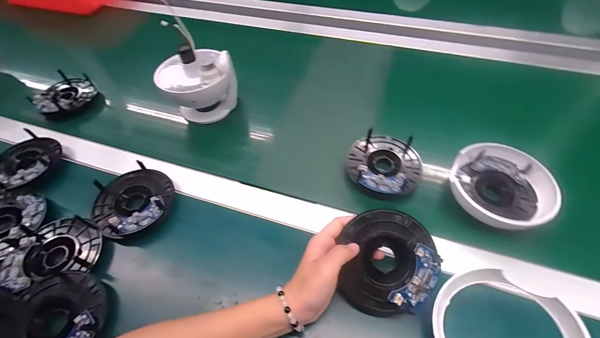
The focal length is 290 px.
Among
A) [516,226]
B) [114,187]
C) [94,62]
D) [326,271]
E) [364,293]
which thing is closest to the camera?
[326,271]

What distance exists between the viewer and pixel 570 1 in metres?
0.804

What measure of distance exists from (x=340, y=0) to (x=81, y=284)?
3.757ft

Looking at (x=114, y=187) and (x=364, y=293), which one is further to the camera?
(x=114, y=187)

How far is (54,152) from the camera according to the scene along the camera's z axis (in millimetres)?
447

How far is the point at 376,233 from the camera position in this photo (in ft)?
1.019

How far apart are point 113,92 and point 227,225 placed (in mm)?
1018

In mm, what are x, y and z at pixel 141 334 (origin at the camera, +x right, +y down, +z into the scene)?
(-143, 149, 263)

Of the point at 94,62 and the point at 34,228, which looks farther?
the point at 94,62

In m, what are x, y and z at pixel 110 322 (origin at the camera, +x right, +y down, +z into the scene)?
(-0.209, 0.170, 0.321)

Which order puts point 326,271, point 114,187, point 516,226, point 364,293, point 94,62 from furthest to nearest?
point 94,62 → point 114,187 → point 516,226 → point 364,293 → point 326,271

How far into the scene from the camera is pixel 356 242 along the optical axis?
31.1 cm

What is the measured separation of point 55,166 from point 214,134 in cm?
23.8

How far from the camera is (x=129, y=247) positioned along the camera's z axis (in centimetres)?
37.1

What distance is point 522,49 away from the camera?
62.9 centimetres

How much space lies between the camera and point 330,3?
3.624 feet

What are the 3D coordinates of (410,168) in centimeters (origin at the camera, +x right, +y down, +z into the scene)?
(15.6, -0.1, 41.2)

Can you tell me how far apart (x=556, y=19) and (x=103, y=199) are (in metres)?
1.194

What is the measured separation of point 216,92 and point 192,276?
27.7 cm

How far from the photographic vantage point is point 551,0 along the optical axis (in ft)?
2.730

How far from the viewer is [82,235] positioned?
369 mm

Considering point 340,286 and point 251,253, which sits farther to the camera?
point 251,253

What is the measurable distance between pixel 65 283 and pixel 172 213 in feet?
0.434
